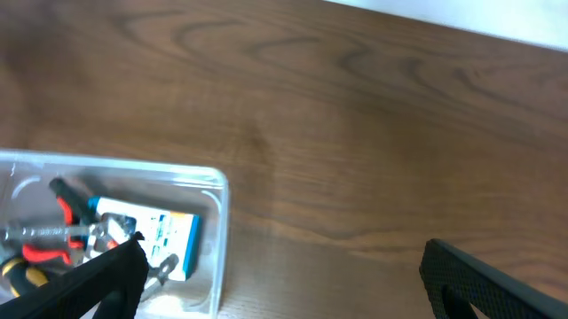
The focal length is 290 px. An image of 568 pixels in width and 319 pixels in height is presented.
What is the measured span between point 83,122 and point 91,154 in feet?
0.156

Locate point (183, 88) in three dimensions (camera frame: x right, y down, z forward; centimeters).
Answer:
(-13.8, -9.9, 40.4)

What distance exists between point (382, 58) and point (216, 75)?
24.1cm

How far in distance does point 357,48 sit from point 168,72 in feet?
0.901

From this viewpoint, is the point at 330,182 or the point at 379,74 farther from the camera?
the point at 379,74

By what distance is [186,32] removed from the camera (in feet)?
1.373

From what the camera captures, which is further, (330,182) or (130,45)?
(130,45)

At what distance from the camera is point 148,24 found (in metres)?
0.420

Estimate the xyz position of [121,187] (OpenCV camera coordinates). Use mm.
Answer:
(-209, 38, 375)

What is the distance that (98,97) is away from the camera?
1.310ft

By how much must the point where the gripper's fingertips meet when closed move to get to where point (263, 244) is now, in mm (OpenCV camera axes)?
(-23, 75, 274)

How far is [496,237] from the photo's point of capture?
376 millimetres

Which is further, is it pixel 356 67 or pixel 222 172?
pixel 356 67

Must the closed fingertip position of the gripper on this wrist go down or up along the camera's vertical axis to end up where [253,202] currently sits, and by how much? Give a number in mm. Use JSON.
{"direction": "down", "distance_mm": 23}

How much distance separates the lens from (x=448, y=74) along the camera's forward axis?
0.415 m

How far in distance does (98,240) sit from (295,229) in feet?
0.776

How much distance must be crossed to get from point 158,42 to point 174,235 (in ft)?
0.905

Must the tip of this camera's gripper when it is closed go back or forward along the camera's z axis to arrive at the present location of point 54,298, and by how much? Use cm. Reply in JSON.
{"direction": "back", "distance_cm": 3.4}

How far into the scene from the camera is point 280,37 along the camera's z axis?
42.0 cm

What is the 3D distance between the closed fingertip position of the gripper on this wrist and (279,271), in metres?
0.289

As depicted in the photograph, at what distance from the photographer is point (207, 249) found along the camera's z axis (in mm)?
363

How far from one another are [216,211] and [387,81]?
0.982 feet

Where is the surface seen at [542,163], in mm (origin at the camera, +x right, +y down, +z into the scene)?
(362, 7, 395)

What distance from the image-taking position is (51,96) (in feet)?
1.308

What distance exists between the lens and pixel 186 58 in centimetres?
41.2
